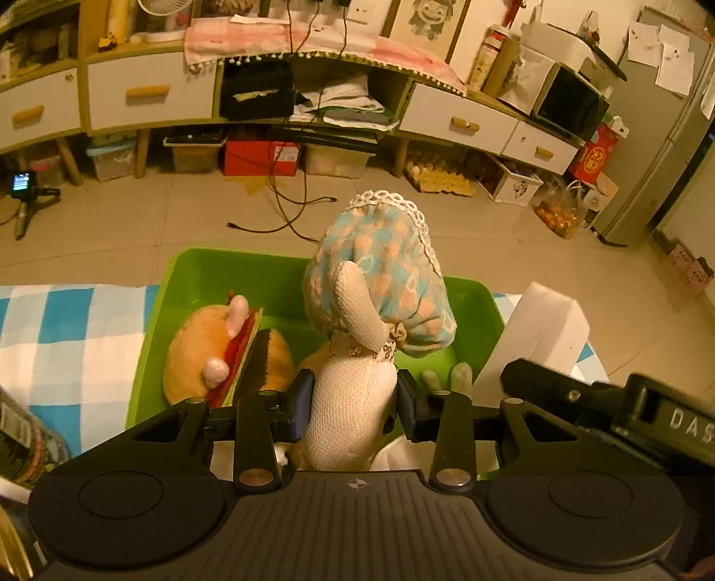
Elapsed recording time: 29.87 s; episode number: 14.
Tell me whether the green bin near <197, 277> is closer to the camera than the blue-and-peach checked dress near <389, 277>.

no

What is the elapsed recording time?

29.87 s

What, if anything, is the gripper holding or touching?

The gripper is holding a cream-coloured fabric doll with a blue-and-peach checked dress.

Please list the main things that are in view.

Green bin, fabric doll, plush burger, checked tablecloth, microwave, refrigerator

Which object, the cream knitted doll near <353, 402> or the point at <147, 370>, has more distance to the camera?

That would be the point at <147, 370>.

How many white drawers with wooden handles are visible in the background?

There are four white drawers with wooden handles.

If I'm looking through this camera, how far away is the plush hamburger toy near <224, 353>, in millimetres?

Maybe 158 mm.

